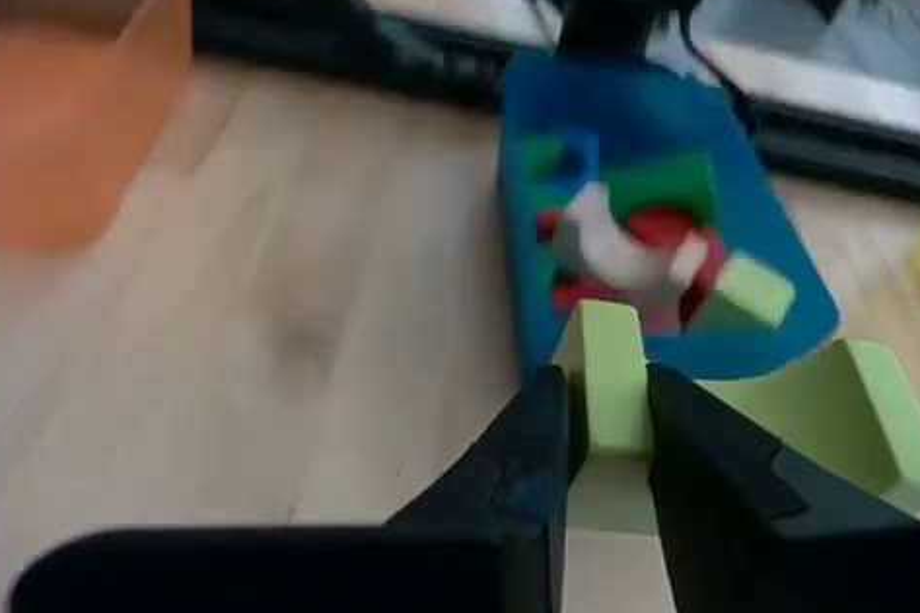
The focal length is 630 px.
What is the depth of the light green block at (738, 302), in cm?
24.7
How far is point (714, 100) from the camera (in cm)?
35.7
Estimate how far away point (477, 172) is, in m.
0.368
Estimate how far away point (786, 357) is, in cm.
24.3
